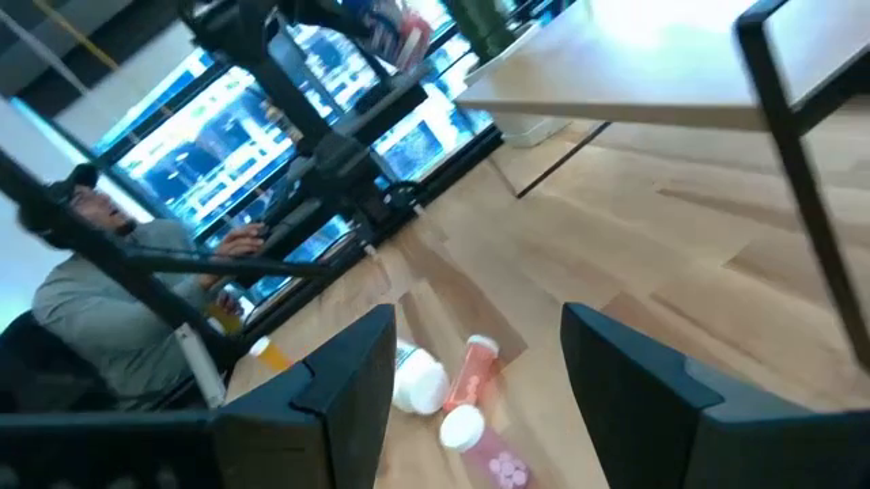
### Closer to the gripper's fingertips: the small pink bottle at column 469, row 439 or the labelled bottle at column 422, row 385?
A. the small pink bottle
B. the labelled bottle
A

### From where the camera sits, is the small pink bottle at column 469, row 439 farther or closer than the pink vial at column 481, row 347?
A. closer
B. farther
A

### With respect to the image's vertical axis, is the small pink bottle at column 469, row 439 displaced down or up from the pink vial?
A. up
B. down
B

